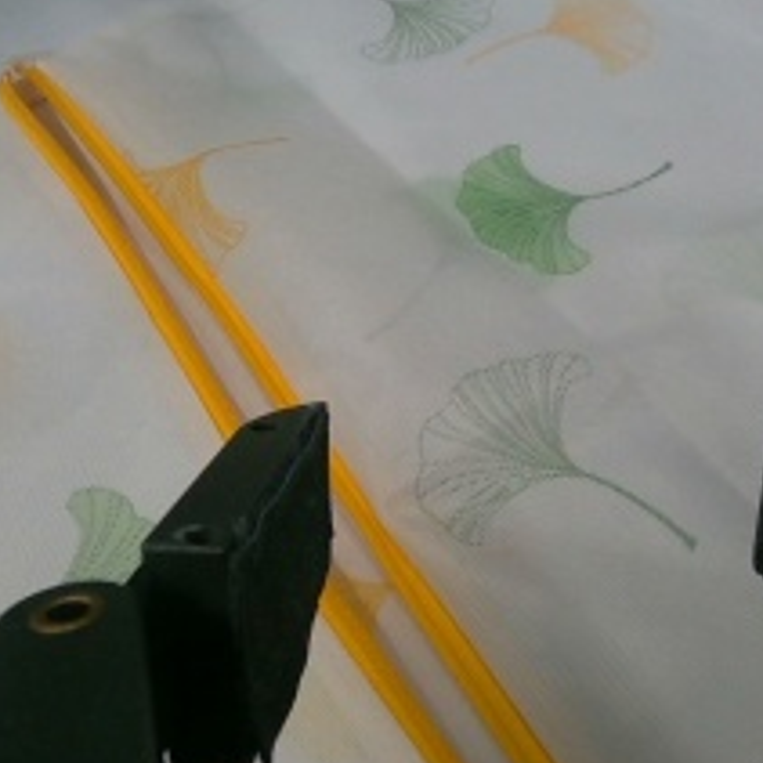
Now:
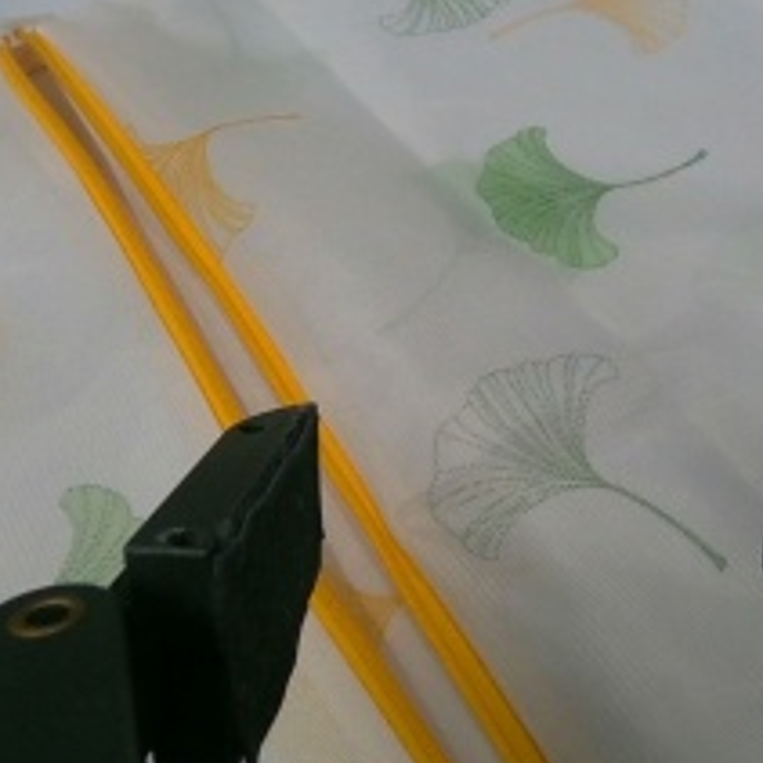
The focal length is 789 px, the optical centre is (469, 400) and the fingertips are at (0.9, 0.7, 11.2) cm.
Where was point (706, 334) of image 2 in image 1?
[675, 332]
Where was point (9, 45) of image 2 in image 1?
[10, 80]
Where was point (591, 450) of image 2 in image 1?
[567, 441]
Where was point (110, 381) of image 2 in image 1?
[112, 391]
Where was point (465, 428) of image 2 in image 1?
[449, 424]
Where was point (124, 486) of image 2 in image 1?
[128, 489]
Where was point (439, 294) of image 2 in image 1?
[422, 302]
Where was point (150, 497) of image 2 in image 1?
[154, 498]
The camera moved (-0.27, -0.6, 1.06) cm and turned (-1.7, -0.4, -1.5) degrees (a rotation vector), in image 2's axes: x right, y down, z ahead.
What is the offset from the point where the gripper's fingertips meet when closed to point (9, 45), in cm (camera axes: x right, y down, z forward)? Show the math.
Same point in image 1: (10, 80)
Lens distortion: small
Corrected for the turn = (10, 80) rotated by (1.7, 0.4, 1.5) degrees = (20, 42)
Disparity in x = 20 - 9 = 11 px
Pixels from centre = 20 - 469 = -449 px
Depth = (focal length * move right - pixels from centre * move ahead) / disparity = (789 * (-0.27) - (-449) * 1.06) / 11 = (-213.03 - (-475.94)) / 11 = 262.91 / 11 = 23.9 cm
Right of the camera ≈ -14.1 cm
Down from the camera ≈ -10.9 cm
From the fingertips = (right, down, depth) - fingertips = (-14.1, -10.9, 23.9) - (0.9, 0.7, 11.2) = (-15.0, -11.6, 12.7) cm
Between the fingers? no
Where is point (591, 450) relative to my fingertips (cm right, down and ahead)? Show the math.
Same point in image 1: (567, 441)
Lens distortion: small
Corrected for the turn = (567, 441) rotated by (1.7, 0.4, 1.5) degrees = (572, 420)
Disparity in y = 420 - 450 = -30 px
Pixels from centre = 420 - 400 = 20 px
Depth = (focal length * move down - pixels from centre * move ahead) / disparity = (789 * (-0.6) - 20 * 1.06) / (-30) = (-473.4 - 21.2) / (-30) = -494.6 / (-30) = 16.5 cm
Right of the camera = (x - centre x) * depth / focal length = (591 - 469) * 16.5 / 789 = 2.6 cm
Down from the camera = (y - centre y) * depth / focal length = (450 - 400) * 16.5 / 789 = 1.0 cm
From the fingertips = (right, down, depth) - fingertips = (2.6, 1.0, 16.5) - (0.9, 0.7, 11.2) = (1.7, 0.3, 5.3) cm
Between the fingers? no
